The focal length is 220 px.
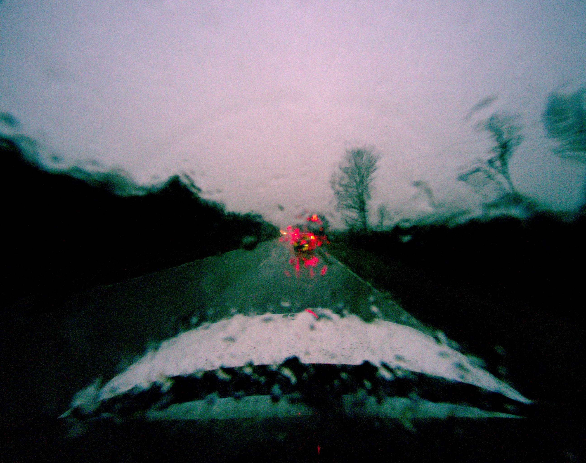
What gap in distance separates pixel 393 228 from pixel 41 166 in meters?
19.4

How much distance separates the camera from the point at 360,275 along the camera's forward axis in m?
7.97

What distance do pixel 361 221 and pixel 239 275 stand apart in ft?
97.0

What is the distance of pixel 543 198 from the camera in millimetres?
11369

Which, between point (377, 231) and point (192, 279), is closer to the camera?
point (192, 279)

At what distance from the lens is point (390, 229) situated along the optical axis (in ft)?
53.4

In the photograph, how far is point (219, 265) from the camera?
10.7 meters

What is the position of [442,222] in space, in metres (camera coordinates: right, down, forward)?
(7.49, -0.42, 11.32)

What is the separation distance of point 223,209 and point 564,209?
105 ft

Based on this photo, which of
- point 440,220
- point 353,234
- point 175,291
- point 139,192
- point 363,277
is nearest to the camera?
point 175,291

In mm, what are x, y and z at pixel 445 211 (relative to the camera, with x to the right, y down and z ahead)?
(7689, -970, 11334)

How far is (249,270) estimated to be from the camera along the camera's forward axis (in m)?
9.40

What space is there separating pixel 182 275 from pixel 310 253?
988 centimetres

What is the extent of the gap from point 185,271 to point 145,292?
312 centimetres

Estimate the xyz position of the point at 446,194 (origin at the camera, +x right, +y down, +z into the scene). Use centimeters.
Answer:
(748, -174, 1098)

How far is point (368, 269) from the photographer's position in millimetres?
8813

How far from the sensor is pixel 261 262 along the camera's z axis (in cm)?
1110

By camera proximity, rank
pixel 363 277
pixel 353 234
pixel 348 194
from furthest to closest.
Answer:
1. pixel 348 194
2. pixel 353 234
3. pixel 363 277

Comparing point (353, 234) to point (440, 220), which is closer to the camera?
point (440, 220)

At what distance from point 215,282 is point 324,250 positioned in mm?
12006

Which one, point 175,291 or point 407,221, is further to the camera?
point 407,221

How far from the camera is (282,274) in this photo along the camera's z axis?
25.8 ft

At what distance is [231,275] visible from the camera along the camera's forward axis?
803 centimetres
